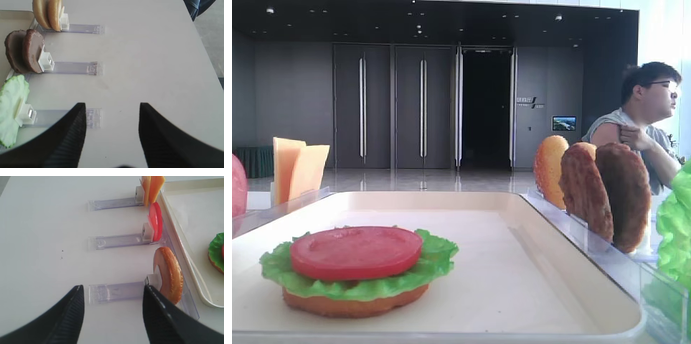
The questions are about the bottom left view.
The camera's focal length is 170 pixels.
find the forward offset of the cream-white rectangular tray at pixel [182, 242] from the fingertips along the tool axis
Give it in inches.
10.6 inches
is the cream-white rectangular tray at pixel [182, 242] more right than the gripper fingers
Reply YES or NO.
YES
